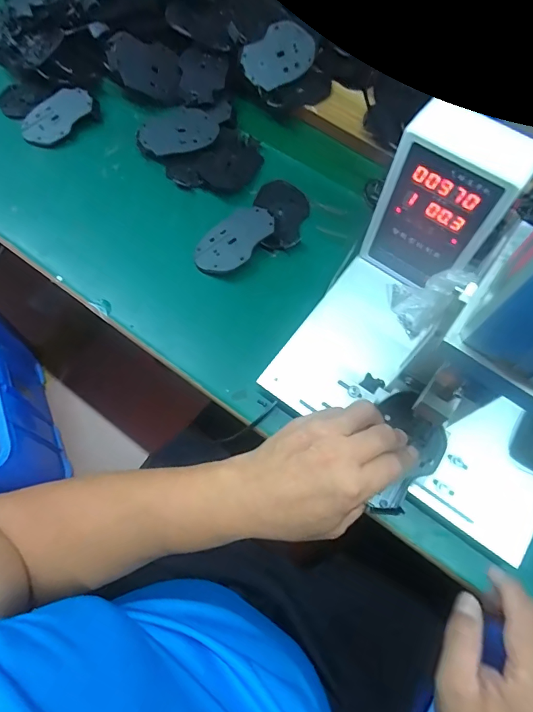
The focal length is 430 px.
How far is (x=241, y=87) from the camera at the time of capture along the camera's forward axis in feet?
2.09

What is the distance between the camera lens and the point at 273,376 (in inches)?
18.03

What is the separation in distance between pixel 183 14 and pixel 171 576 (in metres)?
0.79

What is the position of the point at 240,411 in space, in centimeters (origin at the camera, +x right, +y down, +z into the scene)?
(-2.8, 6.0, 46.6)

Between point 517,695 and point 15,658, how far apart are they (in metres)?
0.32

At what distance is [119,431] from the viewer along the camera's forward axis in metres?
1.37

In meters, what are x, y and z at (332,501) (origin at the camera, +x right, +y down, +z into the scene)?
(0.050, 0.110, 0.321)

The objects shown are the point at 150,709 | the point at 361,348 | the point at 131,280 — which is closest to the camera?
the point at 150,709

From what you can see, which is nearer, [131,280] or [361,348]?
[361,348]

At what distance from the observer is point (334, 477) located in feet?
1.05

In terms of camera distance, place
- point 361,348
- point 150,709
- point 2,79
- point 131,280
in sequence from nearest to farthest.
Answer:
point 150,709
point 361,348
point 131,280
point 2,79

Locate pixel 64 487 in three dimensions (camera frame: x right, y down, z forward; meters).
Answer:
(-0.173, 0.112, 0.363)

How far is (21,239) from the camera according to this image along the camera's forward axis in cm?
55.5

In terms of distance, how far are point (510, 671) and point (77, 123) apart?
0.80m

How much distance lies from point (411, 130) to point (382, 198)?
0.08m

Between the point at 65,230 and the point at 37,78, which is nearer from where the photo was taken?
the point at 65,230

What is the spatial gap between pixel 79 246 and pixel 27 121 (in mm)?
237

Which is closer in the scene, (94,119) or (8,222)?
(8,222)

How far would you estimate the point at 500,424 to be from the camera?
44.7 cm

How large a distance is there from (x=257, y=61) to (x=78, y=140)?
29.0 cm

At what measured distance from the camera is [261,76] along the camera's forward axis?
0.64 m

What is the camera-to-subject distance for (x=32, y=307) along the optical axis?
125.6cm

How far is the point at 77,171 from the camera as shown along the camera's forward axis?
59.9 centimetres
